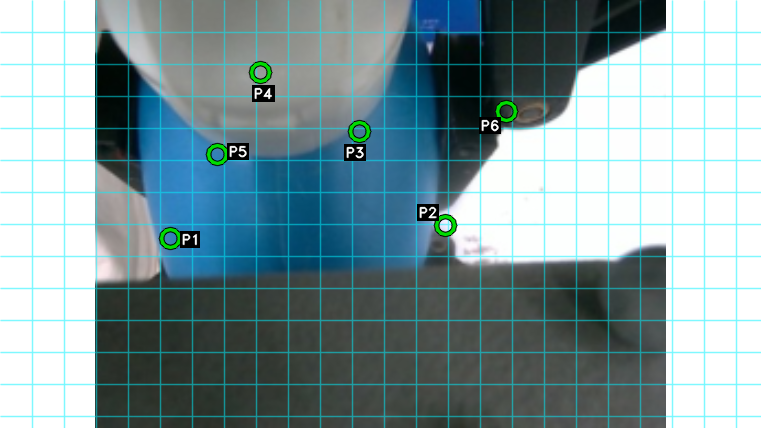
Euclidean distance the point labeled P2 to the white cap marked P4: 32.2 cm
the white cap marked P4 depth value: 5.1 cm
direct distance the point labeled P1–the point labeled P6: 7.1 cm
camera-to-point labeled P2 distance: 36.3 cm
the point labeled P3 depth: 6.9 cm
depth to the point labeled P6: 7.3 cm
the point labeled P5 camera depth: 6.8 cm
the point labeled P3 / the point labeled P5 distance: 2.6 cm
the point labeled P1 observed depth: 7.7 cm
